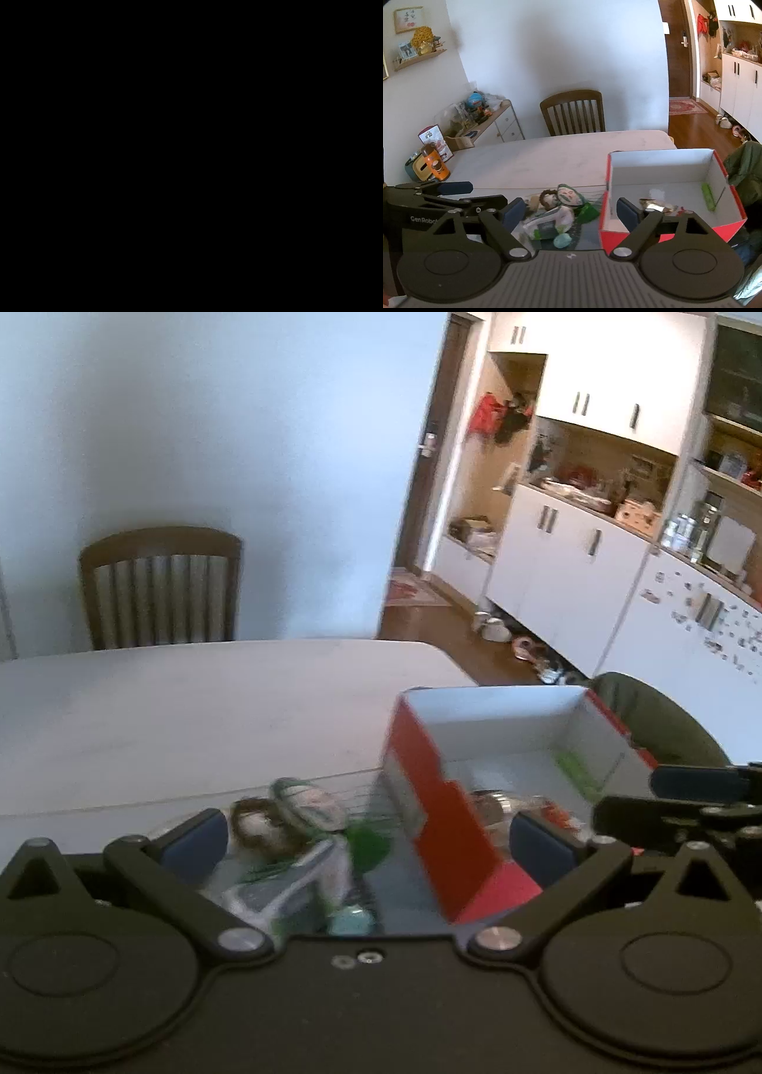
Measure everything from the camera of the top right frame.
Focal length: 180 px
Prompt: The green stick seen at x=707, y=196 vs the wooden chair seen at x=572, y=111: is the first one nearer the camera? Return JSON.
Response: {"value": true}

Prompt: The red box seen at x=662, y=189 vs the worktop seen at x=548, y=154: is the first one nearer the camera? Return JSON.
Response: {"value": true}

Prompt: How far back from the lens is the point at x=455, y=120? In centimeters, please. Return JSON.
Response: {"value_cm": 95.9}

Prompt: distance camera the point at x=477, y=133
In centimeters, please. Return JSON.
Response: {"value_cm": 96.7}

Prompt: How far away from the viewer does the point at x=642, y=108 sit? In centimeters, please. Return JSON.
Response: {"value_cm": 117.2}

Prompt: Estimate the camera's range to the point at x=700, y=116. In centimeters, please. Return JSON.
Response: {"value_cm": 183.9}

